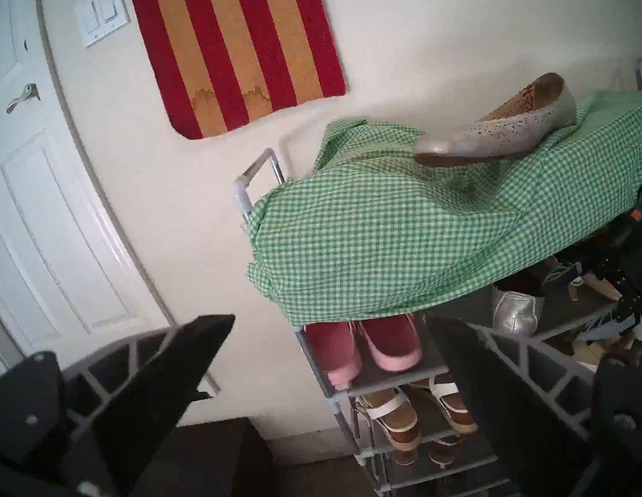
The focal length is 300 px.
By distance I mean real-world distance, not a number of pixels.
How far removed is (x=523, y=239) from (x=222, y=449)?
941mm

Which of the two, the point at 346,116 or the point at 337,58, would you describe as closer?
the point at 337,58

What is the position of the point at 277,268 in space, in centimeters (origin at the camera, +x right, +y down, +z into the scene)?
(-4.4, 2.1, 30.5)

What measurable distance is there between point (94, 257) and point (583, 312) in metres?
1.098

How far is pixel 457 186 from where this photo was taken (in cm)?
35.6

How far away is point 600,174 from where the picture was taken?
0.856ft

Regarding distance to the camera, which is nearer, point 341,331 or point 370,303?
point 370,303

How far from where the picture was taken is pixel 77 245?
747 millimetres

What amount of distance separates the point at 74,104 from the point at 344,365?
0.753 m

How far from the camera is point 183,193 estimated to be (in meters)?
0.627

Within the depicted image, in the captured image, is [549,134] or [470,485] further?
[470,485]

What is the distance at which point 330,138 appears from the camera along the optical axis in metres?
0.508

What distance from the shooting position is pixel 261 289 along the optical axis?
1.270 feet

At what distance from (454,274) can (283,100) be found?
44.9cm

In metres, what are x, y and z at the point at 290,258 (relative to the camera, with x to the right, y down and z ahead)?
(-0.031, 0.010, 0.299)

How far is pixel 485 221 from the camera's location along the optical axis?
0.868 feet

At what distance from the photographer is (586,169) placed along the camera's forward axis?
0.262 m

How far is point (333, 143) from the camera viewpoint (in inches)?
20.06

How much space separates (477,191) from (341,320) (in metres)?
0.218

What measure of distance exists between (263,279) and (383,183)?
0.620 feet

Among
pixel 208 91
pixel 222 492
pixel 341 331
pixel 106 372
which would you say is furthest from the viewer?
pixel 222 492

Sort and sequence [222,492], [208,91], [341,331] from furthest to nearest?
[222,492] > [208,91] > [341,331]

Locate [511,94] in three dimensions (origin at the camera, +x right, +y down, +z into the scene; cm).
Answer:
(38.9, -31.3, 54.3)
